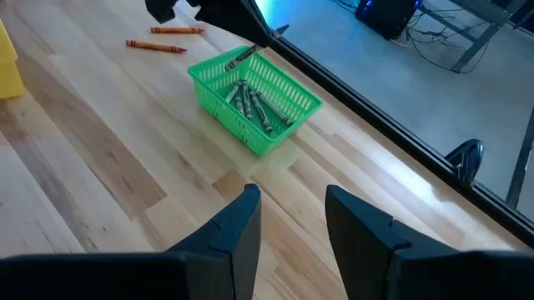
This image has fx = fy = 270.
Q1. What's the along-axis gap between the gripper tips and the green basket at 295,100? [cm] Just the number.
A1. 30

Q2. Find the gripper-frame vertical offset from the pointing axis to the orange-red crayon at 134,44. [cm]
A2. up by 6

Q3. How far must the end effector move forward until its tips are level with the orange-red crayon at 134,44? [cm] Just the number.
A3. 36

Q4. Ignoring left-right and up-down, how far ahead of the fingers along the gripper's axis is the grey crayon at 279,112? [cm] Just the number.
A4. 30

Q5. Do I correct left or right to get aligned with the orange-red crayon at 134,44?
A5. left

